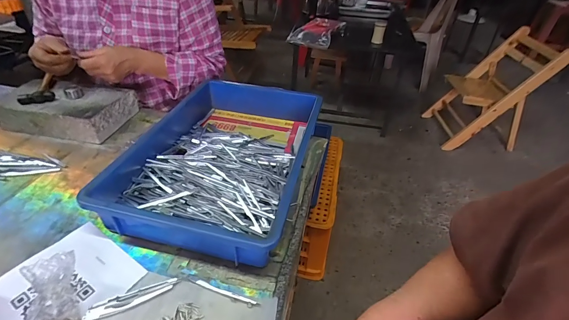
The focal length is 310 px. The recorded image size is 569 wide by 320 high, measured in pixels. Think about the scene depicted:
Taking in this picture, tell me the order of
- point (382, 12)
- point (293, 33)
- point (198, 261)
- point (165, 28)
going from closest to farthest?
point (198, 261) → point (165, 28) → point (293, 33) → point (382, 12)

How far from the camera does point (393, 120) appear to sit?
63.70 inches

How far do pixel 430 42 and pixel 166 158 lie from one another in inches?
64.58

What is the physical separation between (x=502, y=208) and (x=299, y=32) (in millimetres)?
1150

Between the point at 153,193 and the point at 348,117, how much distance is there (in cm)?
126.8

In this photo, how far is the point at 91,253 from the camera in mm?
437

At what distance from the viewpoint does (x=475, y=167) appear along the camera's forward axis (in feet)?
4.56

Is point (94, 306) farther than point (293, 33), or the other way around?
point (293, 33)

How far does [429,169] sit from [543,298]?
51.11 inches

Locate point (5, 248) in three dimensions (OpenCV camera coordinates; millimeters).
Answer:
(-396, 125, 443)

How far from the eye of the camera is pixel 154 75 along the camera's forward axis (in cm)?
77.1

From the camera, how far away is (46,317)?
0.36m

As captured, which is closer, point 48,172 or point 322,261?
point 48,172

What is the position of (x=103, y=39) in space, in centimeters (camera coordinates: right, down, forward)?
(-41.7, -27.9, 72.0)

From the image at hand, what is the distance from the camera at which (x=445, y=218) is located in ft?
3.87

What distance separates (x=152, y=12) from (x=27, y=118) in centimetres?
33.6

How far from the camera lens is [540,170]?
1409 mm

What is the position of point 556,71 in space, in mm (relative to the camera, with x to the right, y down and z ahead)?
(993, -323, 1138)

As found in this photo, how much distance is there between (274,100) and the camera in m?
0.74

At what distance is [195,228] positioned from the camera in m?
0.40

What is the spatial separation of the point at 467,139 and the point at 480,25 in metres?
1.22

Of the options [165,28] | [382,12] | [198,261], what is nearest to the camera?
[198,261]

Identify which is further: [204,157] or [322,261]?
[322,261]
